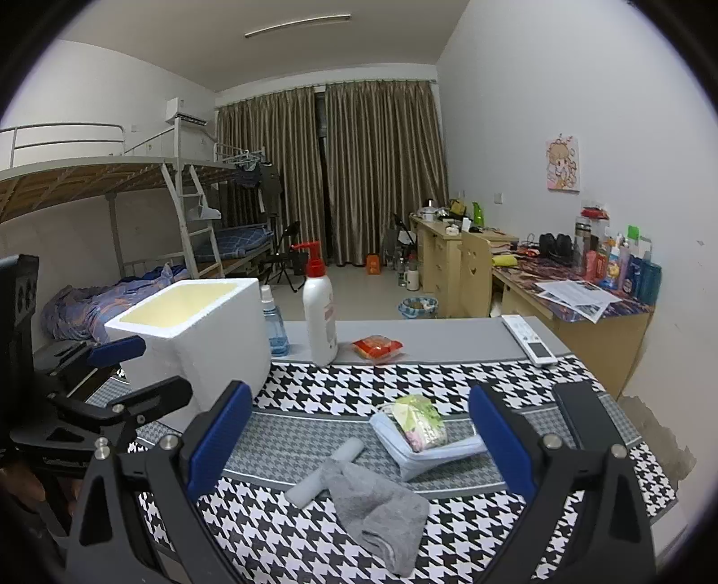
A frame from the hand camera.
Q1. Check whether the distance from the camera to the box @ (x=197, y=341) is below 5 inches. (Y/N)
A1. N.

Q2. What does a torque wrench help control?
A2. How tightly a bolt is fastened

Q3. Estimate the camera's range to the pump bottle @ (x=320, y=309). Report lengths in inches. A rough figure will do. Reply in plain English.
A3. The camera is 16 inches from the pump bottle @ (x=320, y=309).

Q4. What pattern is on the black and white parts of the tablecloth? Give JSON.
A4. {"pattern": "houndstooth"}

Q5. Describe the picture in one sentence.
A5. Dark gripper arms with blue pads reach over a table holding assorted household items, in a dorm-like room with a bunk bed, desks and curtains.

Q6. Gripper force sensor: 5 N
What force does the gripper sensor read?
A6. 5 N

Q7. If I drew a straight line from the green-printed packet @ (x=417, y=418) to the red snack packet @ (x=377, y=348), how long would it be (inches)? A rough figure will do. Reply in plain English.
A7. I'd say 7 inches.

Q8. Compare the depth of pixel (x=383, y=246) and the sock @ (x=382, y=507); which is closer to the camera? Reply in plain English.
A8. The closer one is the sock @ (x=382, y=507).

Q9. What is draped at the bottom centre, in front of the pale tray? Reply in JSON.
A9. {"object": "grey cloth"}

